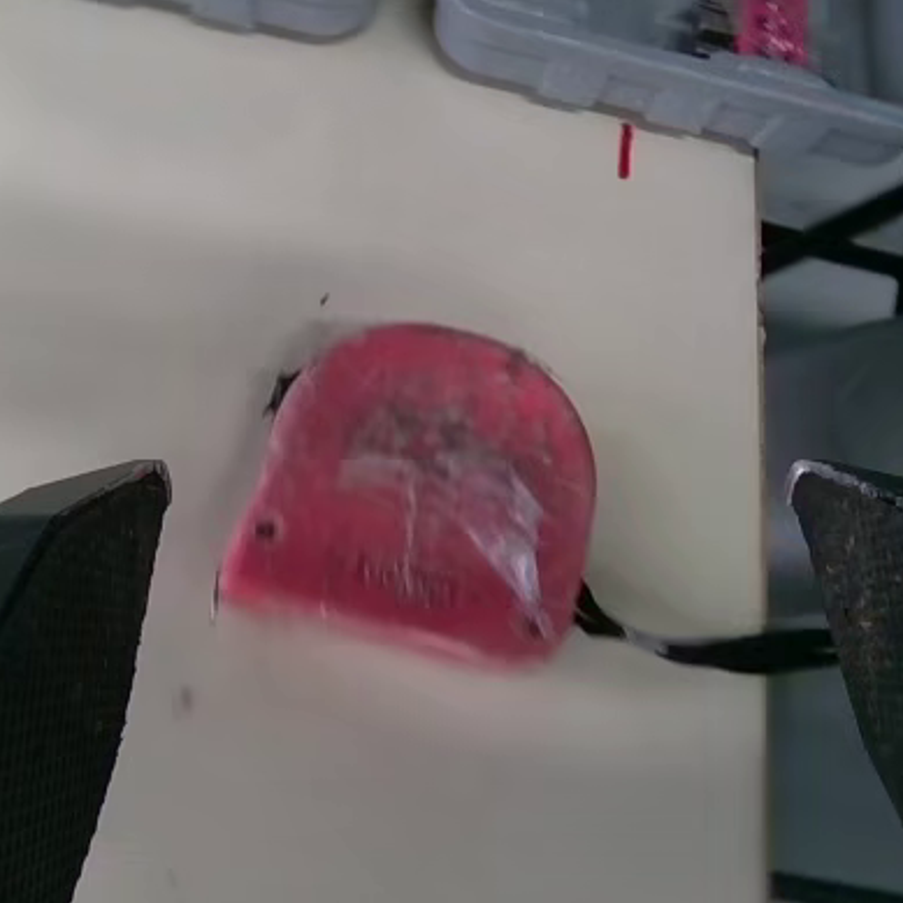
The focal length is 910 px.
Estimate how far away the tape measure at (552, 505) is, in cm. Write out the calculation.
Actual size ≈ 4.4 cm
Endpoints: (516, 664), (575, 409)
Size in the image = √((575 - 516)² + (664 - 409)²) = 262 px
Distance = focal length · actual size / size in the image = 910 · 4.4 / 262 = 15.3 cm
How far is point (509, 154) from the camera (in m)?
0.197
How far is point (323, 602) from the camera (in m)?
0.140
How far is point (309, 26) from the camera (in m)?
0.191
